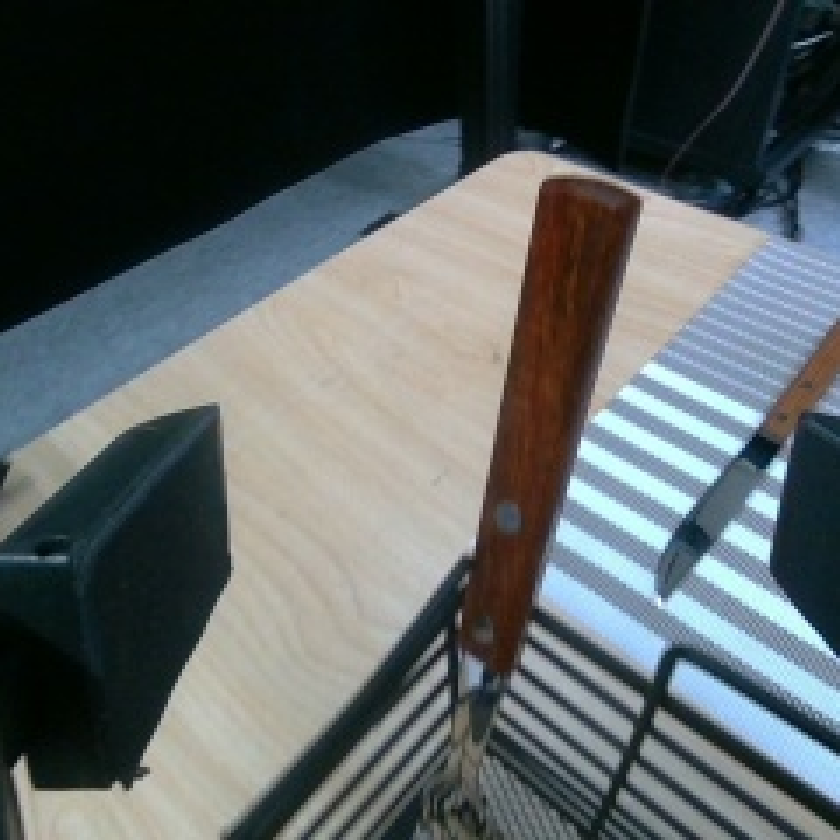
In this shot, the vertical image direction of the basket @ (624, 764) with respect to the wooden handle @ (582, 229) is down.
the depth move for the basket @ (624, 764) to reach the wooden handle, relative to the camera, is closer
For horizontal centring in the image, the basket @ (624, 764) has to move to the left.
